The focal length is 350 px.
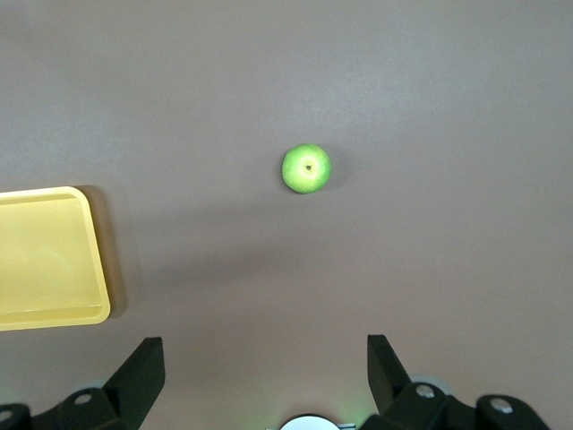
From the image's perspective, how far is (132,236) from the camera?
2.125ft

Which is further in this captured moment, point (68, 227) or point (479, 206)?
point (68, 227)

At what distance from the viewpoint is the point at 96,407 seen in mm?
99

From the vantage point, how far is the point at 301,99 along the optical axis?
58.1 cm

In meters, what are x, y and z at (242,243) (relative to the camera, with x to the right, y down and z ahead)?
(-0.086, 0.049, 0.639)

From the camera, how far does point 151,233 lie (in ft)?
2.11

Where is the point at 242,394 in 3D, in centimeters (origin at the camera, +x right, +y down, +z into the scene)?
(-9.5, 36.5, 70.5)

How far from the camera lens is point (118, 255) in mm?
657

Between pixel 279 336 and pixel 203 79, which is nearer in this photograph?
pixel 203 79

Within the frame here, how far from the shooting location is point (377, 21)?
0.55 meters

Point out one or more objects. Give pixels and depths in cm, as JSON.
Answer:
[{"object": "apple", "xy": [306, 168], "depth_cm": 54.0}]

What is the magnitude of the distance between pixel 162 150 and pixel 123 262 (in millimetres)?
228

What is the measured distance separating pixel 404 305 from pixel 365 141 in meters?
0.31

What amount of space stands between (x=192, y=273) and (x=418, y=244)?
0.42m

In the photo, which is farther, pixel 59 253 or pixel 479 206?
pixel 59 253

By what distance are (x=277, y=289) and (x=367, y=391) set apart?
0.909ft

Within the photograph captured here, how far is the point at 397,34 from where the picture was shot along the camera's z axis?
0.55 metres

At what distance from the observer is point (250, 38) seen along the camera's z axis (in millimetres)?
566
